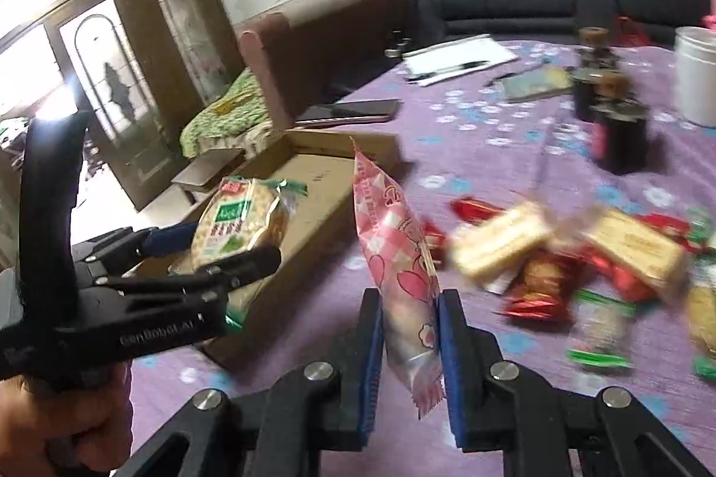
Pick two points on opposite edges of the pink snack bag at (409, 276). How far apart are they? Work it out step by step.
Real span ≈ 2.2 cm
Edge pixels: (375, 285), (436, 270)
Apparent span = √((436 − 375)² + (285 − 270)²) = 63 px
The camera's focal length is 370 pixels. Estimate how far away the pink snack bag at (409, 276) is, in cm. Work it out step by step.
Distance = focal length × real span / apparent span = 370 × 2.2 / 63 = 12.9 cm
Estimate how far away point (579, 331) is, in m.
0.21
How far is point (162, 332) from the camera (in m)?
0.12
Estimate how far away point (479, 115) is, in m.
0.48
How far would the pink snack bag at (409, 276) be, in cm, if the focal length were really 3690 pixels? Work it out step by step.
Distance = focal length × real span / apparent span = 3690 × 2.2 / 63 = 128.9 cm
